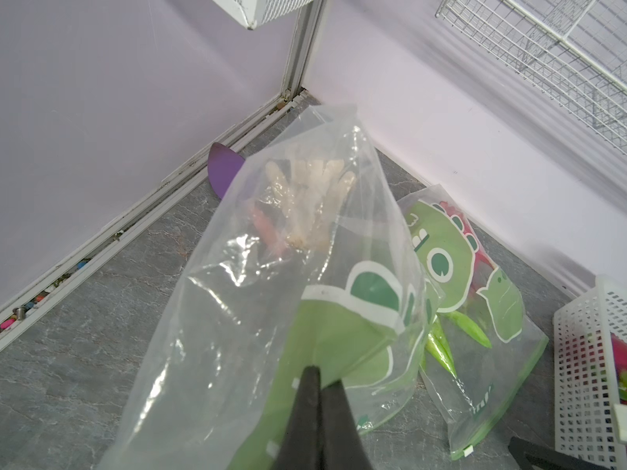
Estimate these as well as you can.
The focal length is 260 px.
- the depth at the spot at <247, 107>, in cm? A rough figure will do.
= 52
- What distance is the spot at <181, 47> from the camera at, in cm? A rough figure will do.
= 32
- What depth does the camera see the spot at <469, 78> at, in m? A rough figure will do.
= 0.46
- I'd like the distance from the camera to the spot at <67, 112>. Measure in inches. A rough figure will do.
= 10
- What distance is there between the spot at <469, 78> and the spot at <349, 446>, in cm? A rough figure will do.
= 56
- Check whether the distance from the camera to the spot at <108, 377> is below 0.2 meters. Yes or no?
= No.
